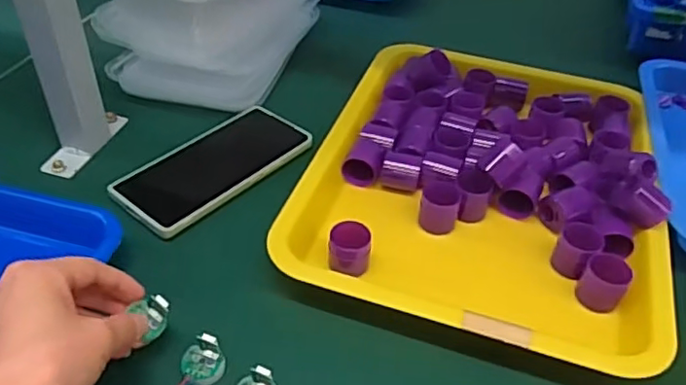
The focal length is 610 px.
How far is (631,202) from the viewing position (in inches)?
17.25

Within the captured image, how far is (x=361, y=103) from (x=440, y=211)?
0.463 ft

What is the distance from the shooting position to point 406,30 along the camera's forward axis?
764 mm

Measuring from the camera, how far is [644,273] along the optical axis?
414 millimetres

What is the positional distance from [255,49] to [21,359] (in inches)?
14.77

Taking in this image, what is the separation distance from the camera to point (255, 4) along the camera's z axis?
22.79 inches

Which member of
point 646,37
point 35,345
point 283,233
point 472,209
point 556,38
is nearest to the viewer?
point 35,345

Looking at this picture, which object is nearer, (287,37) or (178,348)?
(178,348)

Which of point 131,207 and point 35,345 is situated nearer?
point 35,345

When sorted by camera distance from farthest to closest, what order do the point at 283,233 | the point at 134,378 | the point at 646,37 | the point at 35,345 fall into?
the point at 646,37, the point at 283,233, the point at 134,378, the point at 35,345

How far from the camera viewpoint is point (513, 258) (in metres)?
0.457

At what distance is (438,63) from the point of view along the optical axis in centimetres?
57.4

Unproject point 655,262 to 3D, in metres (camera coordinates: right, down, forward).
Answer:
(0.209, 0.047, 0.417)

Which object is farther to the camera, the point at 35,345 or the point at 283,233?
the point at 283,233

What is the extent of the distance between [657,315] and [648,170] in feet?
0.429

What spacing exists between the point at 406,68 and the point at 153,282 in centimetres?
31.2

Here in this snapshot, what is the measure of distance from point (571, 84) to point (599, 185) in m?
0.151

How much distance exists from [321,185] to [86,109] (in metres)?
0.205

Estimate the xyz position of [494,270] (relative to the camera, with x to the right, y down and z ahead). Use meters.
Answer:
(0.110, 0.057, 0.448)

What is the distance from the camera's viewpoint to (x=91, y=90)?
49.8 centimetres

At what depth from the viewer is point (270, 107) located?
1.904 feet

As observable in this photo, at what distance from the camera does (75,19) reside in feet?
1.498

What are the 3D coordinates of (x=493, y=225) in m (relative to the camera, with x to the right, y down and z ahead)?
(0.117, 0.025, 0.480)
